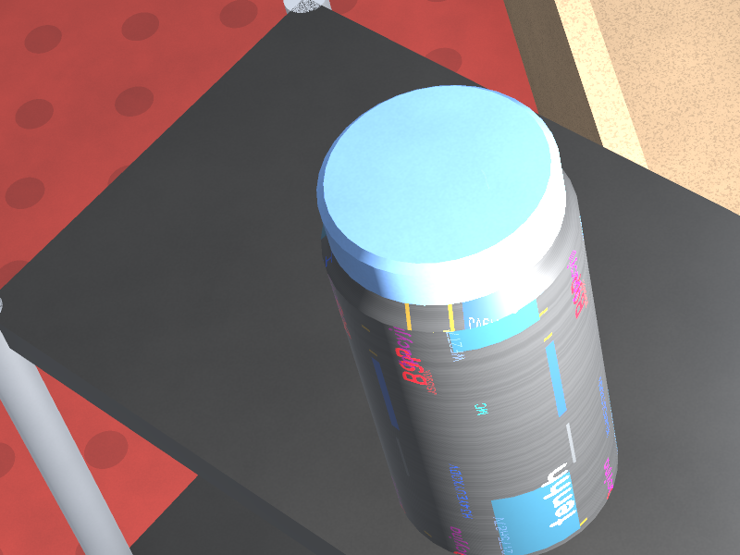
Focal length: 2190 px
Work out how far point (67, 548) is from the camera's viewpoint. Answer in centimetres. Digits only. 100.4
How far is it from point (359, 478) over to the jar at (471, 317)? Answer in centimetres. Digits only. 12.5
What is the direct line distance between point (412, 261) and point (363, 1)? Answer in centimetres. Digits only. 71.4
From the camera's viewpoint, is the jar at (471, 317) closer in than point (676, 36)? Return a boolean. True
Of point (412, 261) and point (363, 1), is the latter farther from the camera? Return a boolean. True
